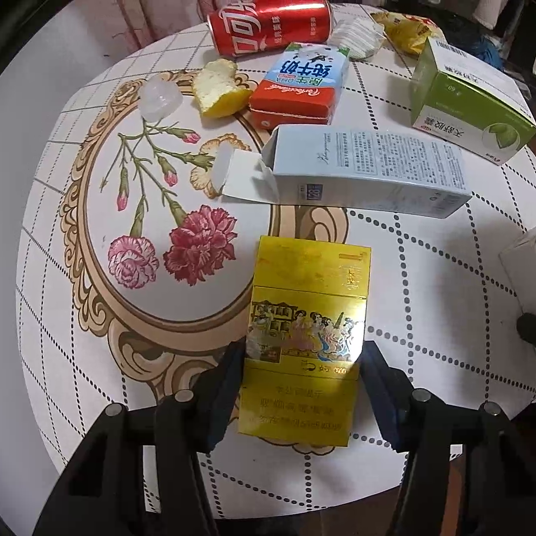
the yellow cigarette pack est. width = 4.7 cm.
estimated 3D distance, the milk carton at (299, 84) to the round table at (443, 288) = 14.5 cm.
